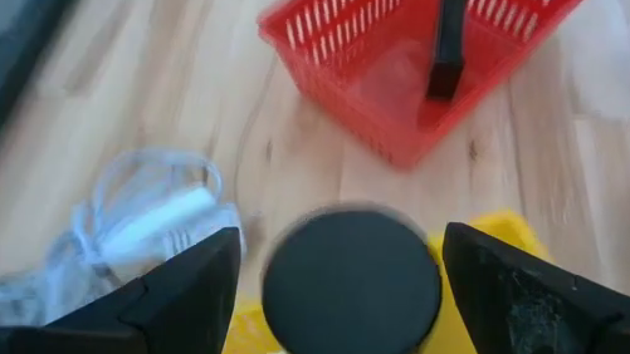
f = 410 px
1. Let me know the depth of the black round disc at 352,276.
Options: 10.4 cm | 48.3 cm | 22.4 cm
10.4 cm
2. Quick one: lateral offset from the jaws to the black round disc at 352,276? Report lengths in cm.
Right by 0.1 cm
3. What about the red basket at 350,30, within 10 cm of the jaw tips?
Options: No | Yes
No
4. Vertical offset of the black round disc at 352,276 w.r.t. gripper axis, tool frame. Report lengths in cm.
Down by 0.5 cm
